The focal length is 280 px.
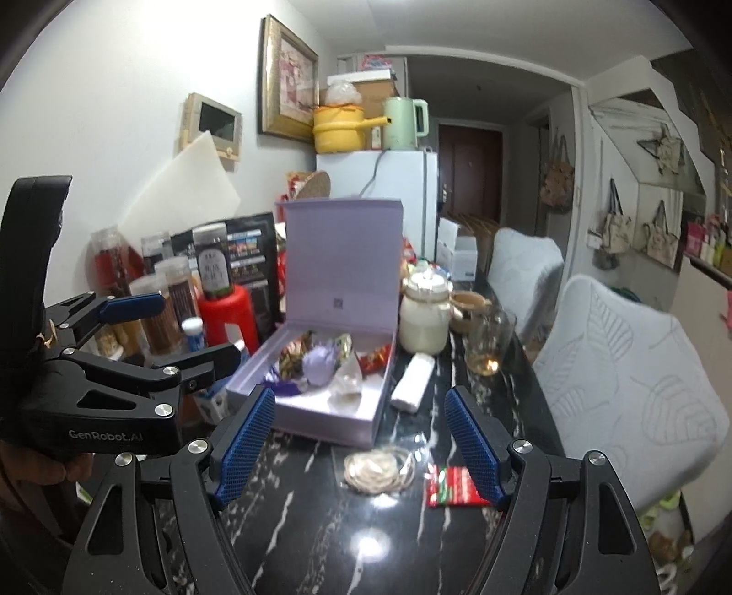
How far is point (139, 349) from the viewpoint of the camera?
38.1 centimetres

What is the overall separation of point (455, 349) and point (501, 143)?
12.824ft

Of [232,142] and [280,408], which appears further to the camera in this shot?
[232,142]

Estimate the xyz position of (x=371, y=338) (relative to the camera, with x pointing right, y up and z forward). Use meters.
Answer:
(0.021, -0.050, 0.527)

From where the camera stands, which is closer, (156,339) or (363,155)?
(156,339)

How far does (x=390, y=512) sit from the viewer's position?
258 mm

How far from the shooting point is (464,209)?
3636 mm

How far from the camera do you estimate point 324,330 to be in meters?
0.545

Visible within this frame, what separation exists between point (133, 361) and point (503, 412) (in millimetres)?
595

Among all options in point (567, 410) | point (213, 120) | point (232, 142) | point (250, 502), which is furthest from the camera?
point (232, 142)

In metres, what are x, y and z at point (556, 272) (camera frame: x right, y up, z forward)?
(0.449, 0.090, 0.527)

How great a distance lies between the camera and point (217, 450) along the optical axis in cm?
7.4

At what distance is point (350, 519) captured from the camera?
252 mm

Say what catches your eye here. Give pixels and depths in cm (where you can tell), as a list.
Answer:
- glass cup [489,338]
- translucent packet [349,382]: 39.5 cm
- cream jar [425,311]: 48.8 cm
- red packet [452,487]: 27.3 cm
- red wrapper [377,354]: 47.3 cm
- purple pouch [320,361]: 43.9 cm

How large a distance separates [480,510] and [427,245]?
3.422 ft

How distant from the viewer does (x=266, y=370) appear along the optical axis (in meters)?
0.485

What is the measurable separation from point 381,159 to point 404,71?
98.5cm

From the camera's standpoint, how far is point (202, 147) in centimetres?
51.1
